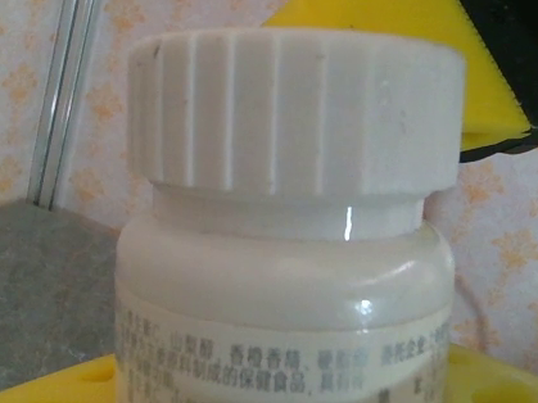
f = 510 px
**Question:** In the real world, how wide is the ribbed white cap?
**Answer:** approximately 0.7 inches

**Question:** What's the span of the ribbed white cap along its longest direction?
**Answer:** approximately 1.7 inches

**Question:** In three-dimensional space, how far apart are the ribbed white cap at pixel (294, 107) and the white pill bottle at pixel (281, 318)?
**Answer:** approximately 0.9 inches

**Question:** How far into the scene is the ribbed white cap, counting from the camera?
**Answer:** approximately 2.2 inches

